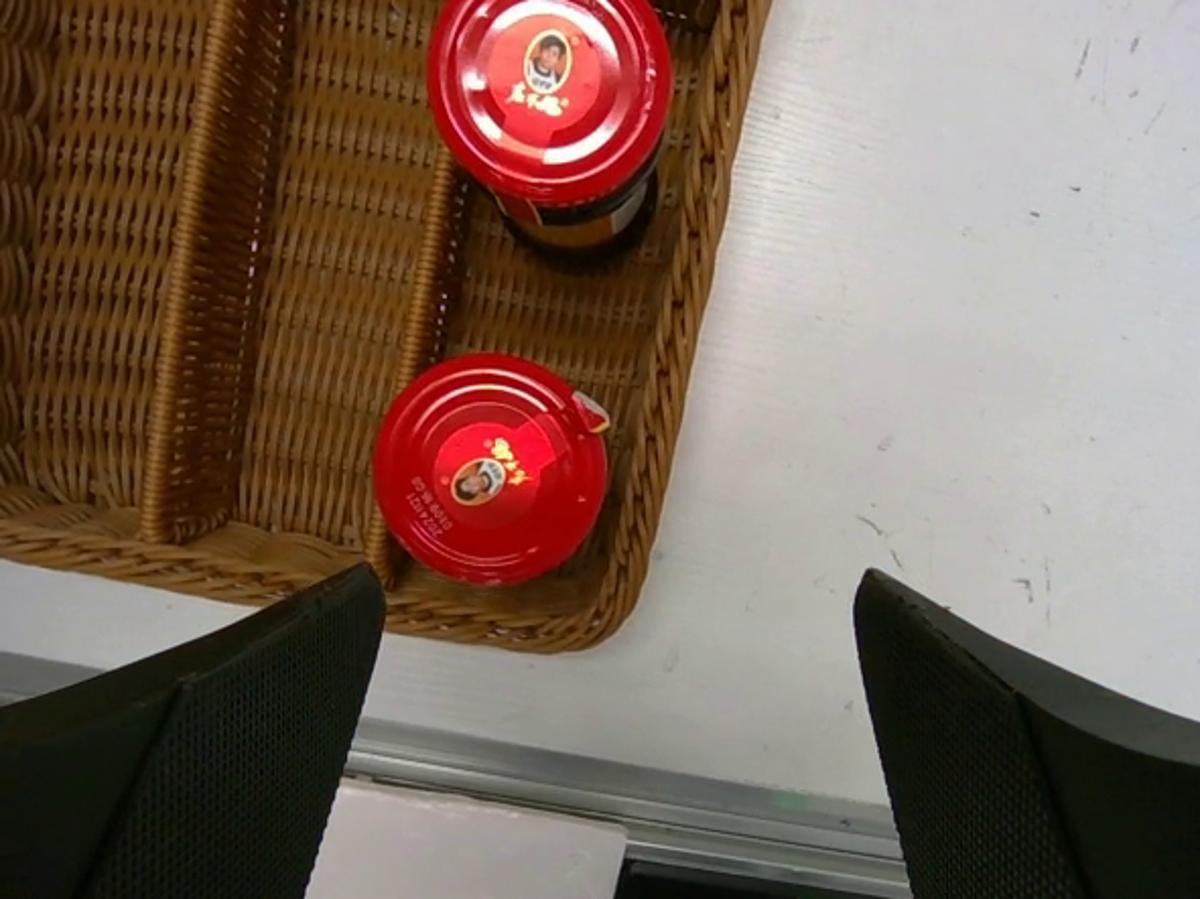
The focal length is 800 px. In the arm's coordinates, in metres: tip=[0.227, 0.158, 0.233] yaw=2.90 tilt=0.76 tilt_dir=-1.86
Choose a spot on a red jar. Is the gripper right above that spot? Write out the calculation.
Red jar: pixel (549, 90)
Spot straight below the gripper: (618, 476)
Error right in the image ≈ -0.018 m
Error up in the image ≈ 0.116 m
Image right, in the arm's axes = (cos(yaw), sin(yaw)) = (cos(2.90), sin(2.90)) = (-0.971, 0.239)
Image up, in the arm's axes = (-sin(yaw), cos(yaw)) = (-0.239, -0.971)
Move = error right · image right + error up · image up = -0.018 · (-0.971, 0.239) + 0.116 · (-0.239, -0.971) = (-0.010, -0.117) m
New position = tip + move = (0.227, 0.158) + (-0.010, -0.117) = (0.217, 0.041) m
Length of the move = √((-0.010)² + (-0.117)²) = 0.117 m
Lined up (within 0.02 m)? 0.117 ≥ 0.02, so no
